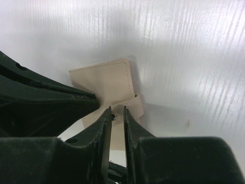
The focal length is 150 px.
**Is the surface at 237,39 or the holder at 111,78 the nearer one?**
The surface at 237,39

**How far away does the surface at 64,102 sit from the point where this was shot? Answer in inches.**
5.3 inches

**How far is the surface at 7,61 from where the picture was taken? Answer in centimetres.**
11.3 centimetres

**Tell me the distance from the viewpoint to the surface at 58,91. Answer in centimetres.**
13.9 centimetres

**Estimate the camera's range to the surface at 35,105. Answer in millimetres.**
121 millimetres

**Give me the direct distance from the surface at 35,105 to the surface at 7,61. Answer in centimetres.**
3.8 centimetres

